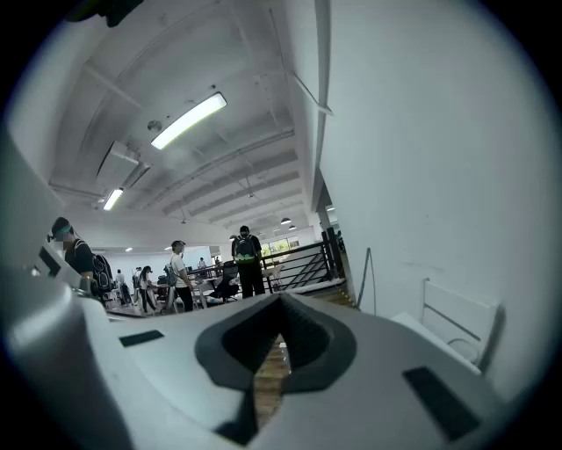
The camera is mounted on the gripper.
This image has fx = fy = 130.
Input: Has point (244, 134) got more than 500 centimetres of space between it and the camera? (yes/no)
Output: no
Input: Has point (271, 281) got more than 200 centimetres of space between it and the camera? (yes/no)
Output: yes
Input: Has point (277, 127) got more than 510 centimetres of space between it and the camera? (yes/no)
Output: no
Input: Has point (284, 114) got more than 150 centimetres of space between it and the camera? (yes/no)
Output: yes
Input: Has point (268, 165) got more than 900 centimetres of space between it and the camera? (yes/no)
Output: no
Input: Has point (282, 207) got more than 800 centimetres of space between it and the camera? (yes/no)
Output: no
